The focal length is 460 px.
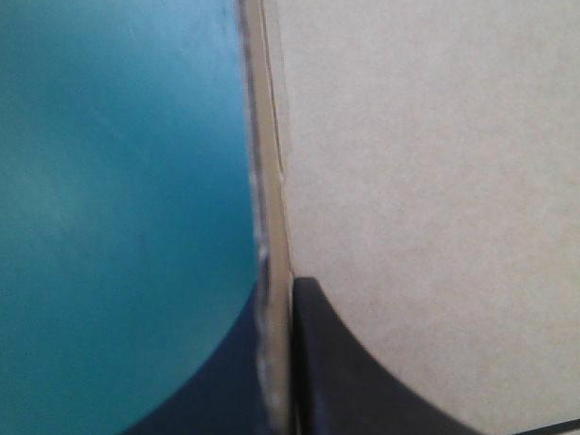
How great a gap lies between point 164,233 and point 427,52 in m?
0.151

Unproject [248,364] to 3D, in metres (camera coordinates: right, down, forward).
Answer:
(-0.007, 0.025, 0.080)

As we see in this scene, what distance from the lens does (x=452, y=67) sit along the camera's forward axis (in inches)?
8.12

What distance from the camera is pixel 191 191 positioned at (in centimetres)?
22.8

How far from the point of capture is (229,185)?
22.5 cm

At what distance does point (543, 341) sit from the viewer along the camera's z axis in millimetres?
209

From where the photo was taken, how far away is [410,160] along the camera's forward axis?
0.694 ft

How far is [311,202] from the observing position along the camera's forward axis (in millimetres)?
220

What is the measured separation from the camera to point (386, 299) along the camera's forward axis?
21.8 cm

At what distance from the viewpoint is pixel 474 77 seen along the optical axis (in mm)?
205

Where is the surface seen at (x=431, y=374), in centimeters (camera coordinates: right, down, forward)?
(6.4, 7.1, 21.7)

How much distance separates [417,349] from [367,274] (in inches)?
1.59

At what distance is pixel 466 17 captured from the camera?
0.204 metres

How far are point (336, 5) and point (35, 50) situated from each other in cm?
15.4

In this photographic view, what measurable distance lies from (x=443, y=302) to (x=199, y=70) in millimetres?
157

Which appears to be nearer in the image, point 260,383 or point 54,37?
point 260,383

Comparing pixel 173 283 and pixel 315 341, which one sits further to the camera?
pixel 173 283

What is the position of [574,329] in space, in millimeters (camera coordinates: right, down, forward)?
(122, 48, 207)

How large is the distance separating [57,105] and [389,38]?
0.549 feet

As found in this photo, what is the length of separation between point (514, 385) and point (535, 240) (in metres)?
0.064
